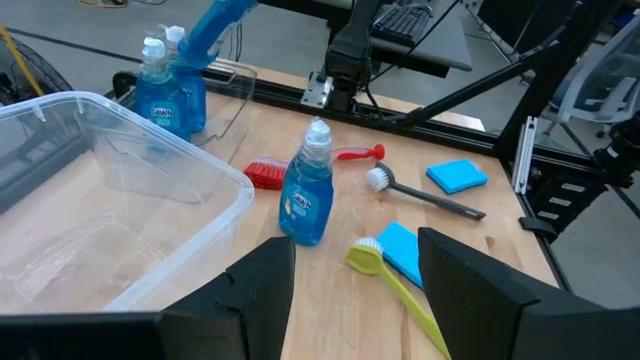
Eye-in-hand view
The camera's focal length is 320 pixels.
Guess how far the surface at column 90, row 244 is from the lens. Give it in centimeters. 37.3 centimeters.
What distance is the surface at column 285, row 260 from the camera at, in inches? 3.5 inches.
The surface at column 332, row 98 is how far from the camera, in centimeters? 68.3 centimeters.
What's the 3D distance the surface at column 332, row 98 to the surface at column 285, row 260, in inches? 24.7 inches.
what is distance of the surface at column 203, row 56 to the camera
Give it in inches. 17.9 inches.
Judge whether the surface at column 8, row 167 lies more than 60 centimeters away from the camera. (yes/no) No.
